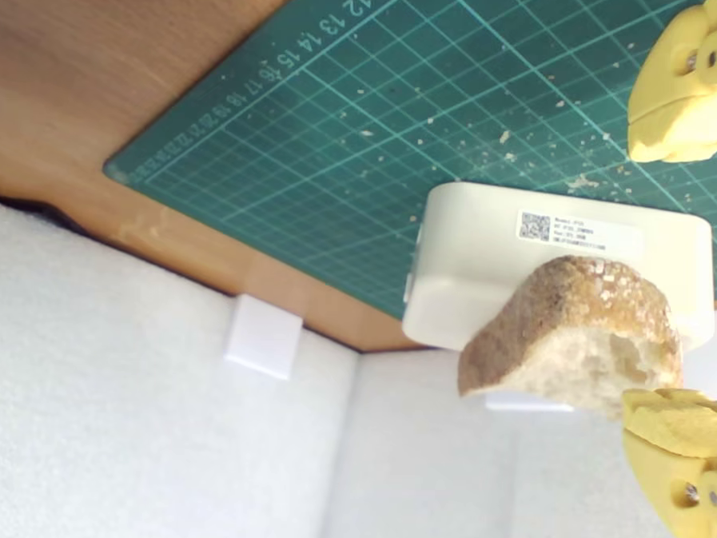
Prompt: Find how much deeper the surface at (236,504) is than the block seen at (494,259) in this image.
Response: 0.25 m

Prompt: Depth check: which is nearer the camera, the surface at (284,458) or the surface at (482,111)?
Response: the surface at (482,111)

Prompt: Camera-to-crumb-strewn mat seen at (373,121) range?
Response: 0.28 m

